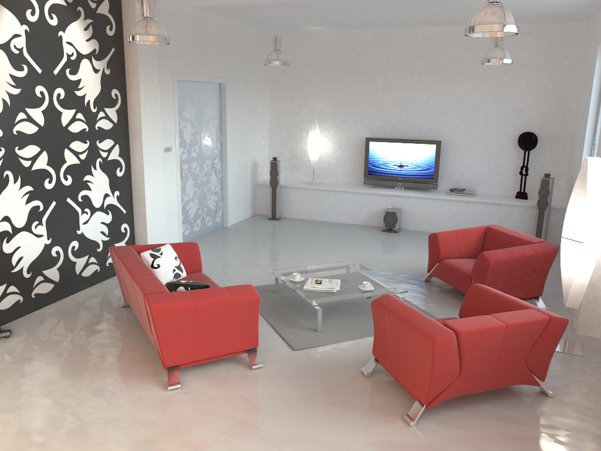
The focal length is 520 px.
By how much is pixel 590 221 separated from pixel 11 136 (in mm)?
5376

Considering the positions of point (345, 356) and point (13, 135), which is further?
point (13, 135)

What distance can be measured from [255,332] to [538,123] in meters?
6.70

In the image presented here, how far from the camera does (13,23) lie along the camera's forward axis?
16.1 ft

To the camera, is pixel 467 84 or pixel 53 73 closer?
pixel 53 73

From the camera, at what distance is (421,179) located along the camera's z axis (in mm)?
9407

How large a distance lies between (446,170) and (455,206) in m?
0.85

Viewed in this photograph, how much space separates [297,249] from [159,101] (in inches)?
115

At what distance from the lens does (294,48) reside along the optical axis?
32.8 feet

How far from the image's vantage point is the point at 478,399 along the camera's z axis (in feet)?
13.1

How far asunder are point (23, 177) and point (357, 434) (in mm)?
4027

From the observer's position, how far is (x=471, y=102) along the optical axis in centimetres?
907

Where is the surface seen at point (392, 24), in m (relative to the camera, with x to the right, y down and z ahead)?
(1.57, -3.42, 8.84)

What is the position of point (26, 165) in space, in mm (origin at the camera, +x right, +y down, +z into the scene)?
(-2737, -596, 5204)

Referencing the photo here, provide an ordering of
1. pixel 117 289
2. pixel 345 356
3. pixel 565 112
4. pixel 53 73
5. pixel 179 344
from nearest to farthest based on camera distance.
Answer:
pixel 179 344
pixel 345 356
pixel 53 73
pixel 117 289
pixel 565 112

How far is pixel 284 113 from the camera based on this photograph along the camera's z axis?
1033cm

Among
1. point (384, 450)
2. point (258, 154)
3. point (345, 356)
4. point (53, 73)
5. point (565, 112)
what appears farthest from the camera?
point (258, 154)

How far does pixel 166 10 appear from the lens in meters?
7.06

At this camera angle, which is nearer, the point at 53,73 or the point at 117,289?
the point at 53,73

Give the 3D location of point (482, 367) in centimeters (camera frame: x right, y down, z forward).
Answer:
(129, 101, 370)

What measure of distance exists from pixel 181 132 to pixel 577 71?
6388 mm

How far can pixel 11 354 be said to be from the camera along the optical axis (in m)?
4.56

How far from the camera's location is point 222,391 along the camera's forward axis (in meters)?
4.04
